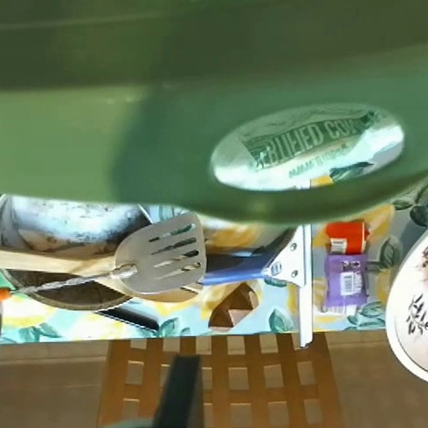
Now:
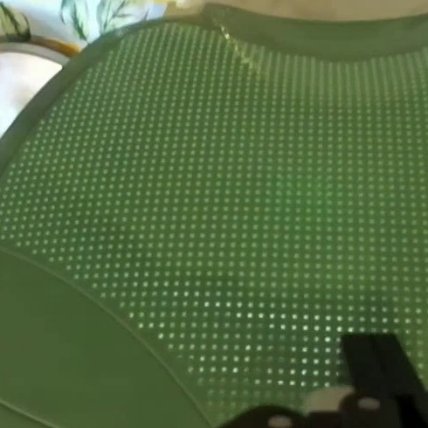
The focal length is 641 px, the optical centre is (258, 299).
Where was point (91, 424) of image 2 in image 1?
[0, 15]
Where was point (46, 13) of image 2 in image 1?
out of view
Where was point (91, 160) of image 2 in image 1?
out of view
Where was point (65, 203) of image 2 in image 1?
out of view
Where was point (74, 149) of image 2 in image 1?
out of view
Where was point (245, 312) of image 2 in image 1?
out of view
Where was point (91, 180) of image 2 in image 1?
out of view
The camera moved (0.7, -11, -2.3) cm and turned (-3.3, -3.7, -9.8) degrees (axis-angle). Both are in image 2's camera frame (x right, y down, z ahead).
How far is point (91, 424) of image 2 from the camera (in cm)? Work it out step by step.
Match in image 1: (0, 15)
Lens distortion: small
With the camera's turn undone = (0, 15) rotated by (3.3, 3.7, 9.8) degrees = (95, -61)
Disparity in y = -61 - 424 = -485 px
Pixels from centre = -61 - 299 = -360 px
Depth = (focal length * move down - pixels from centre * move ahead) / disparity = (641 * (-11) - (-360) * (-2.3)) / (-485) = (-7051 - 828) / (-485) = -7879 / (-485) = 16.2 cm
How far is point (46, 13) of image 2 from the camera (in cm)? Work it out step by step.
Match in image 1: out of view, so can't triangulate
Depth by eye: about 50.1 cm
